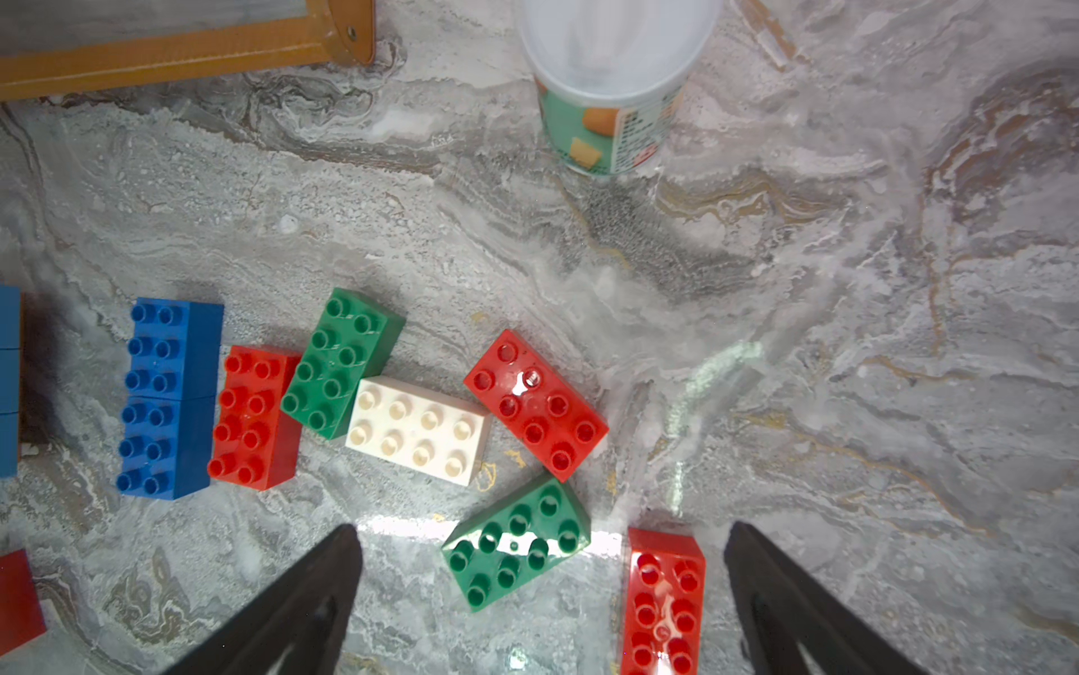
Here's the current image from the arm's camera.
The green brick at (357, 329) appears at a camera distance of 17.9 centimeters.
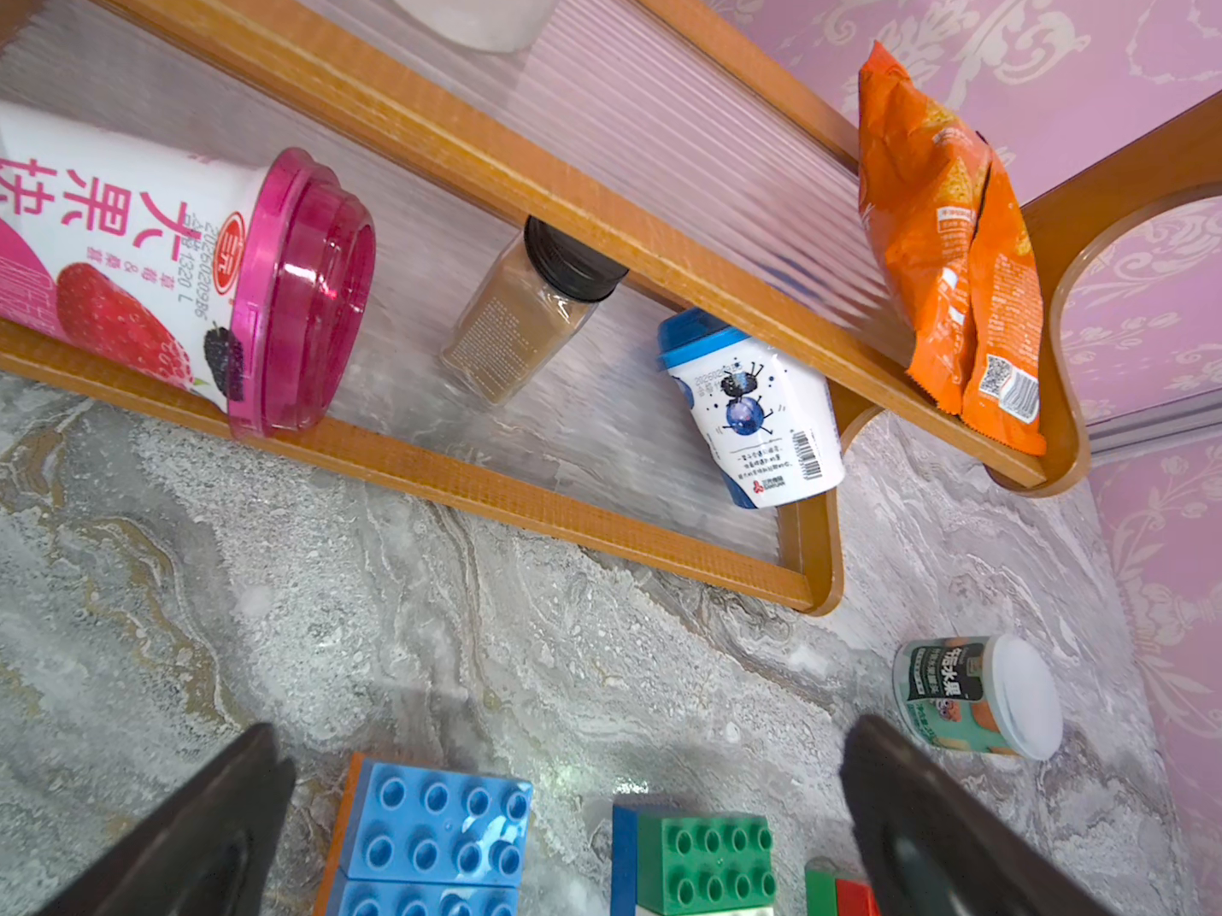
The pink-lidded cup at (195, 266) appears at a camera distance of 17.6 centimeters.
